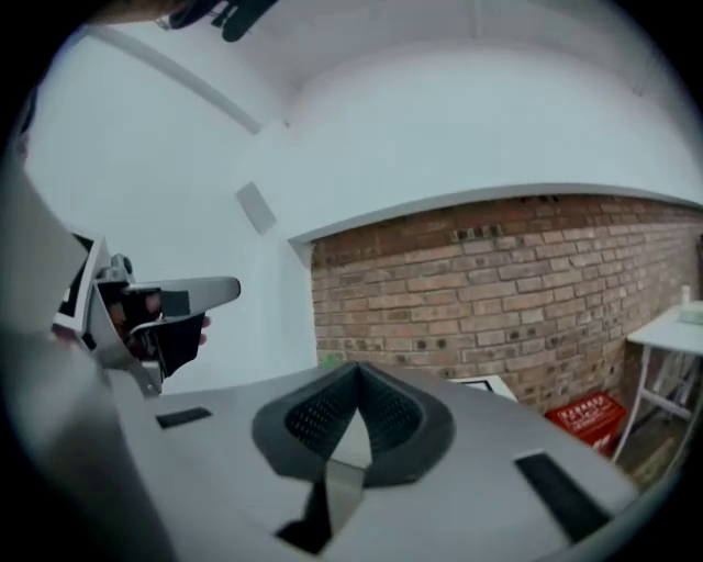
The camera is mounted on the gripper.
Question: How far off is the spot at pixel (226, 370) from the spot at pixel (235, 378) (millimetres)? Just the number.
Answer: 51

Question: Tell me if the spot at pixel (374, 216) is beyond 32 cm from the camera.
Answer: Yes.

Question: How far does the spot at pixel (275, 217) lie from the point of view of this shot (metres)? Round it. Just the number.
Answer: 0.70

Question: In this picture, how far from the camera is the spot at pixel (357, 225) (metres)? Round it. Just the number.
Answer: 0.69

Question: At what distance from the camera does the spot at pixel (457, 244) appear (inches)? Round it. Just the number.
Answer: 23

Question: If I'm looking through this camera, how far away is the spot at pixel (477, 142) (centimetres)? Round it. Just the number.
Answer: 44

